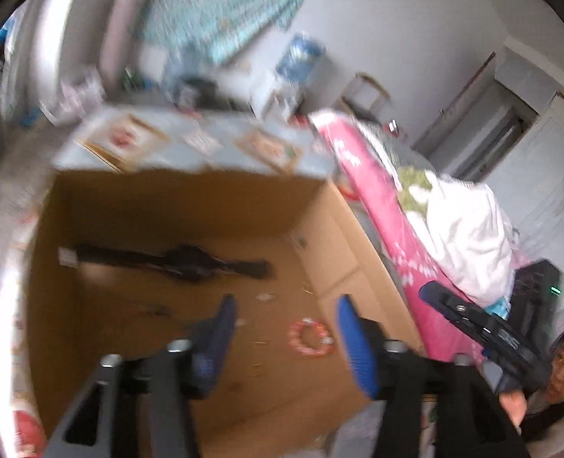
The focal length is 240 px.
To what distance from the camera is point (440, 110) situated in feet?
5.920

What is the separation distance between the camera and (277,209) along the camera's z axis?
28.9 centimetres

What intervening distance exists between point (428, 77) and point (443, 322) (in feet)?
7.653

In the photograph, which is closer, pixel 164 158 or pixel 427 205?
pixel 164 158

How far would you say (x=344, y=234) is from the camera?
0.855 feet

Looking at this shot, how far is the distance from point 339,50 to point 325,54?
0.430 feet

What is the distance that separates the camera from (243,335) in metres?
0.234

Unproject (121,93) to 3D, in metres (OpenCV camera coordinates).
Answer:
(-1.123, -0.977, 1.186)

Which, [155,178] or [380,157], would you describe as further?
[380,157]

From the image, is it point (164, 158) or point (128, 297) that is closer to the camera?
point (128, 297)

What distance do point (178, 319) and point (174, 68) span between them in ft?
5.611

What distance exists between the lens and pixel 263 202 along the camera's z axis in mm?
270

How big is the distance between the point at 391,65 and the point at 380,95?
13.06 inches

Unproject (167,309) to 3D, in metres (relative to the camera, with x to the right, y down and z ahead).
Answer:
(-0.117, 0.080, 0.212)

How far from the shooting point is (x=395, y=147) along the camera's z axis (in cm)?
71.4

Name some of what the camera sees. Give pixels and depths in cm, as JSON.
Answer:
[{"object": "pink blanket", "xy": [383, 231], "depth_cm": 47.9}, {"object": "black choker", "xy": [175, 263], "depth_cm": 23.5}, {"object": "open cardboard box", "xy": [334, 231], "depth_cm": 27.2}]

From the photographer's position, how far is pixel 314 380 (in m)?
0.229

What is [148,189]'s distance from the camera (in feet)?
0.618
